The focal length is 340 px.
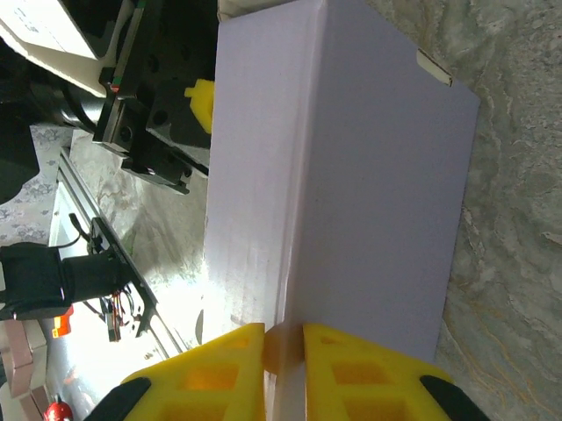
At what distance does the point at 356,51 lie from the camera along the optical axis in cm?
9.5

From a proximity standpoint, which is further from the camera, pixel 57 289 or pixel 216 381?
pixel 57 289

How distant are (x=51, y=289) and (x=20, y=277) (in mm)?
35

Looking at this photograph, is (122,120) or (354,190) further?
(122,120)

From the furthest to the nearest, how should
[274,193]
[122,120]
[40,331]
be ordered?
[40,331], [122,120], [274,193]

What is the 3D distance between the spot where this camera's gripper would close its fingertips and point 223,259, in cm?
3.3

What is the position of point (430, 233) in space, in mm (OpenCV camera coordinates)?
(70, 11, 161)

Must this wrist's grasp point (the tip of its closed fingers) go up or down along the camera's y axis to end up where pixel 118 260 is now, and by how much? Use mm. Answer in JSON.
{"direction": "down", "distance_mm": 35}

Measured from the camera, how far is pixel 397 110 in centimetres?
11.8

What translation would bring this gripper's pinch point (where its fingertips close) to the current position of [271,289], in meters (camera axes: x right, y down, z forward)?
(-0.004, -0.014, 0.000)

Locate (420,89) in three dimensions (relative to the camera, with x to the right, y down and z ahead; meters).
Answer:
(0.052, -0.046, 0.128)

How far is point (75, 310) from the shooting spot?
644mm

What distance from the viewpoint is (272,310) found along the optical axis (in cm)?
9.3

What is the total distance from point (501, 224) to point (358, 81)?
12.7 centimetres

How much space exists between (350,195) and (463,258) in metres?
0.12

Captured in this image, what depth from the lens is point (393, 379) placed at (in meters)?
0.06

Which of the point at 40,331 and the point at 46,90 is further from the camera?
the point at 40,331

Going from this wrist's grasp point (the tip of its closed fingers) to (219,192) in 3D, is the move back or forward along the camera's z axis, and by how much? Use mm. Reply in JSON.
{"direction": "forward", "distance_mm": 18}

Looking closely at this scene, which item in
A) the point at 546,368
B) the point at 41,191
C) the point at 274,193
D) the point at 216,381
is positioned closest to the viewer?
the point at 216,381

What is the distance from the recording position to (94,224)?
21.01 inches

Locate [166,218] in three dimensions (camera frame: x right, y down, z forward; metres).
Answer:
(-0.135, 0.009, 0.399)

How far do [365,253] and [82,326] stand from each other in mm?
667

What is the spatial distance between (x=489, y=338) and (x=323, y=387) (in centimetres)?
16.3

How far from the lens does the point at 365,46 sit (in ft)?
0.32

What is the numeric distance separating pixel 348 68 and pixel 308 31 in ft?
0.05

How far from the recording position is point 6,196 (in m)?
0.21

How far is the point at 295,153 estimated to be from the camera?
0.290ft
